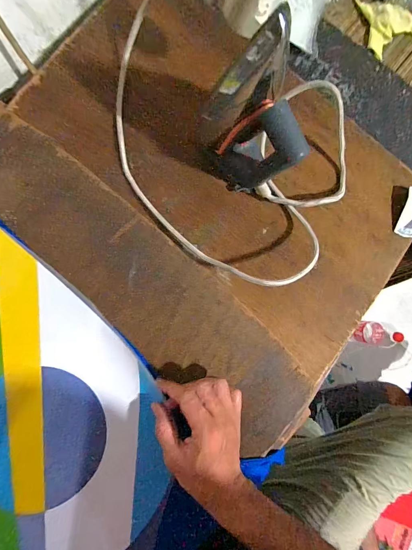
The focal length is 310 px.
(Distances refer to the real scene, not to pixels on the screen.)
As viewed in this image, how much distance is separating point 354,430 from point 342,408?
46.1cm

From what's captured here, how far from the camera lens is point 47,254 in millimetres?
414

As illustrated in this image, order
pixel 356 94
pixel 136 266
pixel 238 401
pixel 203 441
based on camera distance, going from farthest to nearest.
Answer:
pixel 356 94
pixel 136 266
pixel 238 401
pixel 203 441

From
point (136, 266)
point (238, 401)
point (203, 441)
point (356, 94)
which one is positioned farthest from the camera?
point (356, 94)

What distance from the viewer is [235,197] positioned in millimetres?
448

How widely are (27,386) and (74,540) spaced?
0.635ft

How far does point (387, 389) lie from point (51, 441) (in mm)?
1101

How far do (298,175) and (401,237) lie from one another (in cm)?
17.9

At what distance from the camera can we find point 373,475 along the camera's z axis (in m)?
0.569

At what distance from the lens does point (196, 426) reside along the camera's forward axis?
33.3cm

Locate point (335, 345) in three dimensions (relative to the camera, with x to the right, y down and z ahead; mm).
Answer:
(184, 99, 439)

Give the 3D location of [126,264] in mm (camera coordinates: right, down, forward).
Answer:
(-107, -14, 422)

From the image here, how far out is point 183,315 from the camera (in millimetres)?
426

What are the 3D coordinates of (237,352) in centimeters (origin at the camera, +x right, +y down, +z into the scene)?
(4.3, 10.6, 42.6)

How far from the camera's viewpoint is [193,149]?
0.449 meters

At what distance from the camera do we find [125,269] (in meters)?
0.421

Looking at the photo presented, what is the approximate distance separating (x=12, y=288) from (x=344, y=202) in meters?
0.472

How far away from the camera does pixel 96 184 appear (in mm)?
434

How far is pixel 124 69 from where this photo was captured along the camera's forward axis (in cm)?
43.7

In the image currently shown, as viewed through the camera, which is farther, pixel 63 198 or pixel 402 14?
pixel 402 14

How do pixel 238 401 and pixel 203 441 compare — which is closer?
pixel 203 441

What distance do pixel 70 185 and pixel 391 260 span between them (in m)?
0.466

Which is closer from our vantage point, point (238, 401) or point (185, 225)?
point (238, 401)
